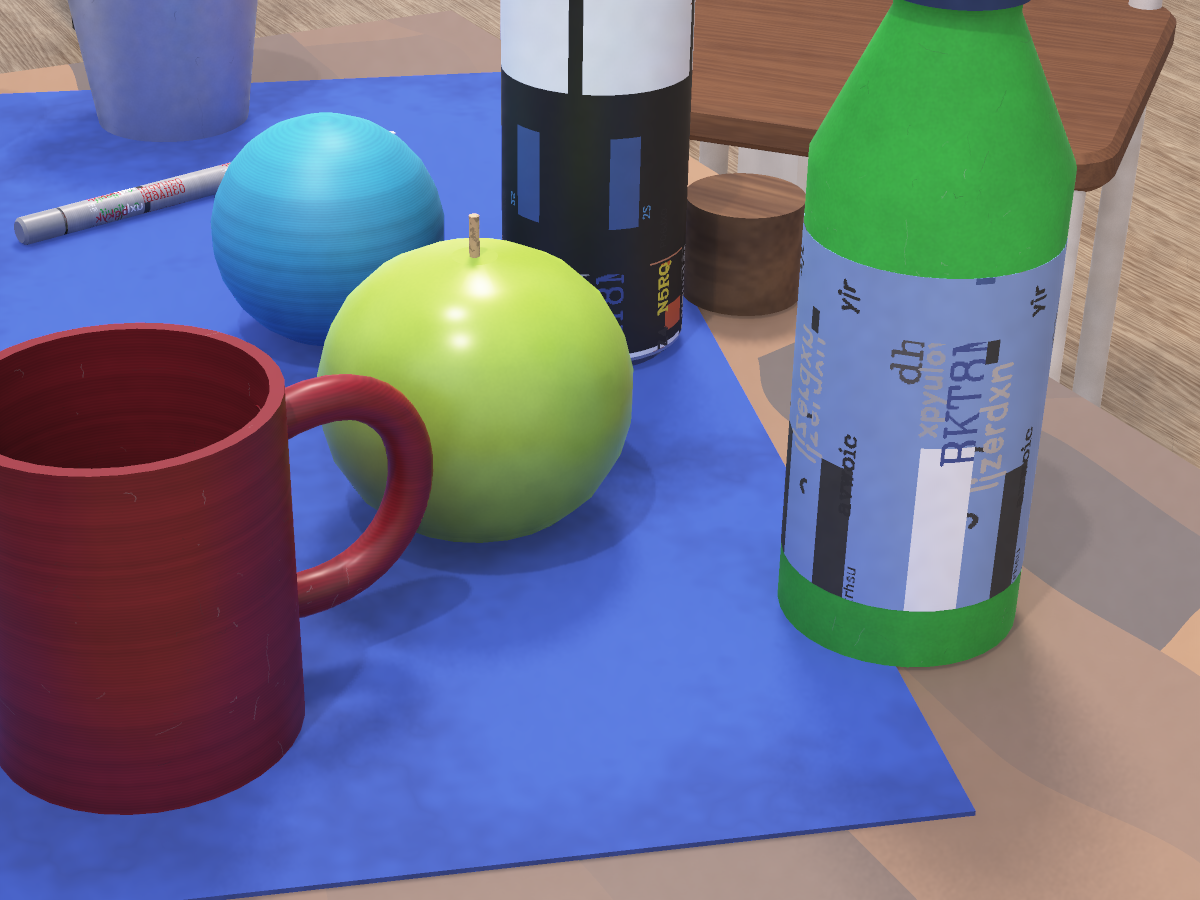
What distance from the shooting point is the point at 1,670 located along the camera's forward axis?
0.402 meters

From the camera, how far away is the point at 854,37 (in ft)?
5.431

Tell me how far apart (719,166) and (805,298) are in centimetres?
153.3

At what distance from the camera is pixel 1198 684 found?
1.498 ft

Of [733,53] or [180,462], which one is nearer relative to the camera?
[180,462]

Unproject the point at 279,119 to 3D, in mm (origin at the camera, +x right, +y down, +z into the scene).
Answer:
(-120, -124, 766)

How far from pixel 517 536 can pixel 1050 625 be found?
12.7 centimetres

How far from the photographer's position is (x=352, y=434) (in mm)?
473

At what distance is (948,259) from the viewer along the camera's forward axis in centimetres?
41.0

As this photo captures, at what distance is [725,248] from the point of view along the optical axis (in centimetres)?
61.1

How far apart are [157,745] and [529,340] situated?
0.126 metres

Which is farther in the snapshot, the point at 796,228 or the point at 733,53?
the point at 733,53

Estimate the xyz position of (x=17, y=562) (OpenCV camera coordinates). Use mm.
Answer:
(-109, 21, 383)

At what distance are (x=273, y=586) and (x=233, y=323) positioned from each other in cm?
21.8

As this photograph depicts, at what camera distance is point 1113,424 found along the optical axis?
1.854 feet

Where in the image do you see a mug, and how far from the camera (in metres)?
(168,558), 0.383 metres

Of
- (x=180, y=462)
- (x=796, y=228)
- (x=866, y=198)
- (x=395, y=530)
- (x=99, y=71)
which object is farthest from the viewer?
(x=99, y=71)

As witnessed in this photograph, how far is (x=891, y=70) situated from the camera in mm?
409
